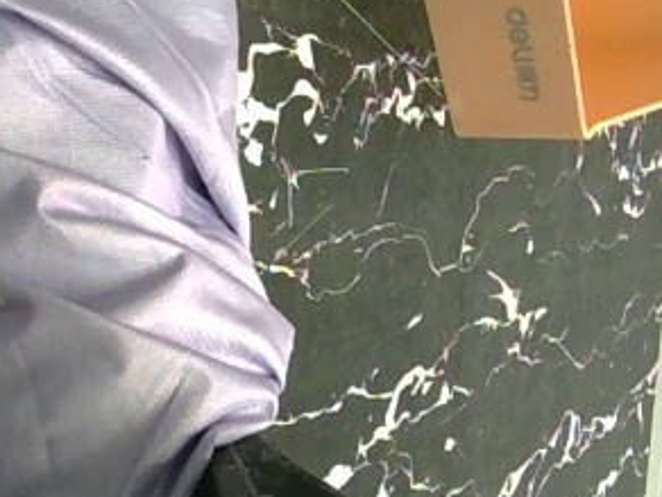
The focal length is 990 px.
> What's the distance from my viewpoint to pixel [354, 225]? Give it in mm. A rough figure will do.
approximately 299 millimeters
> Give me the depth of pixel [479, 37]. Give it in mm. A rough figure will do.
approximately 321 millimeters
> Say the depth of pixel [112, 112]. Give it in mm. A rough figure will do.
approximately 120 millimeters
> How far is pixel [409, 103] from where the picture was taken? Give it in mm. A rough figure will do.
approximately 320 millimeters
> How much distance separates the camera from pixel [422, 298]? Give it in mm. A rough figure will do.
approximately 342 millimeters
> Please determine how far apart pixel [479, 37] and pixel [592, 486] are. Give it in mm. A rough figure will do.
approximately 281 millimeters
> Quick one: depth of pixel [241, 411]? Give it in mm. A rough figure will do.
approximately 119 millimeters
